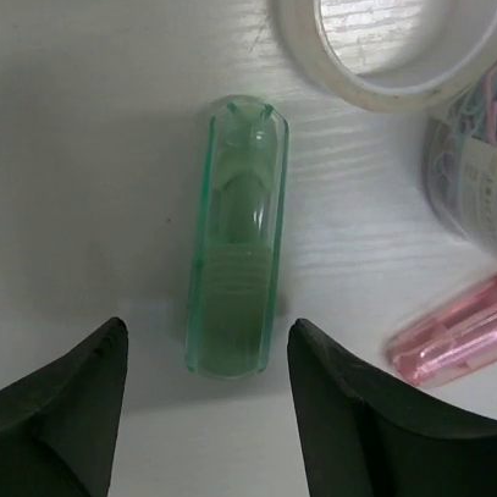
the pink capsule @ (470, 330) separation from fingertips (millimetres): 92
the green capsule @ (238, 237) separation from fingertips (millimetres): 31
